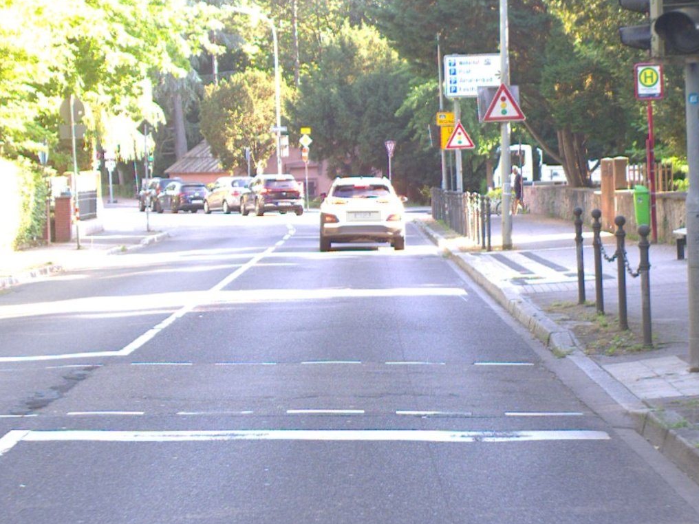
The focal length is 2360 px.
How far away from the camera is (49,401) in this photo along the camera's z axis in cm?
1664

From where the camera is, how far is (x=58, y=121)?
222ft

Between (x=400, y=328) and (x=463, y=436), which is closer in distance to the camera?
(x=463, y=436)

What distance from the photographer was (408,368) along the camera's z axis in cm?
1929

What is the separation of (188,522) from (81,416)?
16.1ft

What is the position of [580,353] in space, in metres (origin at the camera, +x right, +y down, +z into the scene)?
(1.99, 0.78, 20.34)

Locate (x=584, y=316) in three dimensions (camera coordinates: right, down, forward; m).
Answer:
(2.43, 0.56, 24.35)

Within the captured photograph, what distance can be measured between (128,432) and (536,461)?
109 inches

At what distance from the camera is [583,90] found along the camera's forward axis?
67514 mm

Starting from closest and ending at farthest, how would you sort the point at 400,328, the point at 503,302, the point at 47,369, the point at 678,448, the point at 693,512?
the point at 693,512 → the point at 678,448 → the point at 47,369 → the point at 400,328 → the point at 503,302

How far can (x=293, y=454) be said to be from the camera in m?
13.4

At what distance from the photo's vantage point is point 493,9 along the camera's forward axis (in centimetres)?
7216

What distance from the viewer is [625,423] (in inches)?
597

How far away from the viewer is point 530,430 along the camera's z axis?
14743 millimetres

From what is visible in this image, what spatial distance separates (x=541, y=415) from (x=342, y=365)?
4.39 metres

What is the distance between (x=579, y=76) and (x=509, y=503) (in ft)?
183

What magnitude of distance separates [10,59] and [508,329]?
107 ft

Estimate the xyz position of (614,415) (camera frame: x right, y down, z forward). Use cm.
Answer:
(176, 101, 1565)

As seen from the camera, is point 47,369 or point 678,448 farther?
point 47,369

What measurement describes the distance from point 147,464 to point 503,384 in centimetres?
562

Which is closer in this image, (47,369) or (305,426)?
(305,426)

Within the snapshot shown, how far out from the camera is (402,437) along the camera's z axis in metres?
14.2

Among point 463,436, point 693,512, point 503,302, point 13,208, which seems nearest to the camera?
point 693,512
